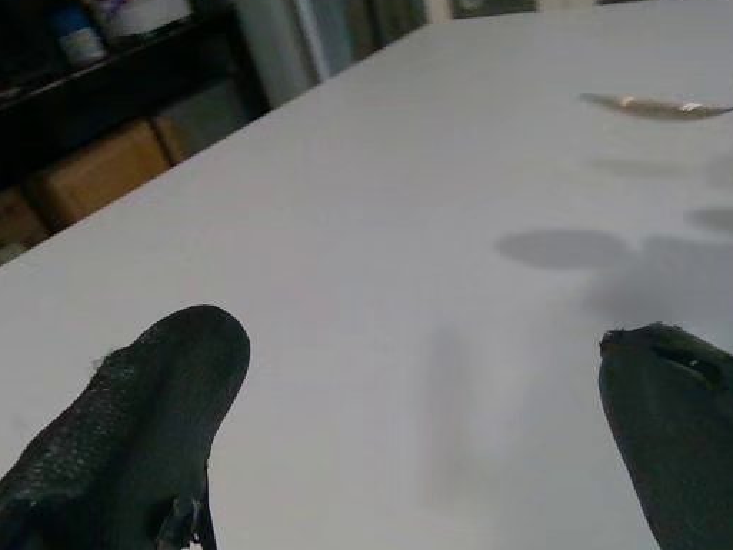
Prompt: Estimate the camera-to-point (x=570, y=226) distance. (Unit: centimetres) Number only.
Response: 33.3

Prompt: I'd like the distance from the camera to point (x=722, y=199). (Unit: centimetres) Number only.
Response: 31.7

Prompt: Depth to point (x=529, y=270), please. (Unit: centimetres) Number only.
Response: 31.0

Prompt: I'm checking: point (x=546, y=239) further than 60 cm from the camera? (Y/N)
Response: N

